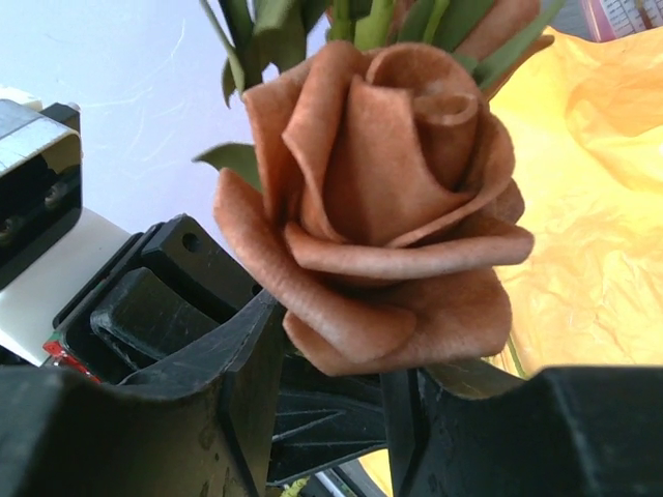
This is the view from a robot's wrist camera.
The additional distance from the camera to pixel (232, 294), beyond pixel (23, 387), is 12.8 cm.
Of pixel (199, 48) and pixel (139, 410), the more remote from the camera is pixel (199, 48).
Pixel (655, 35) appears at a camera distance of 28.0 cm.
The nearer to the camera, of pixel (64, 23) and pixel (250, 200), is pixel (250, 200).
